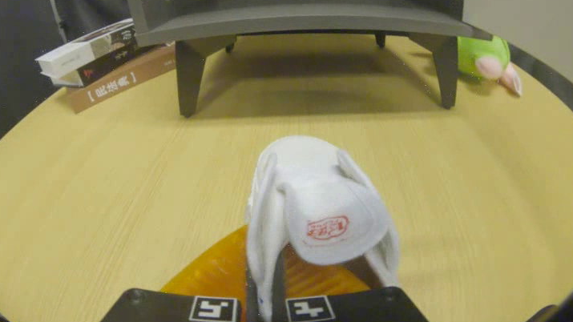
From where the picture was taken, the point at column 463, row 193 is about 19.4 centimetres away.
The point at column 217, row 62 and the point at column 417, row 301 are 52.8 centimetres apart.
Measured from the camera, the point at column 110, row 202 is 20.8 centimetres away.
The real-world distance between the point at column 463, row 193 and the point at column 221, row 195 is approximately 21.3 centimetres.
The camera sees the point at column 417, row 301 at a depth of 12.9 centimetres.
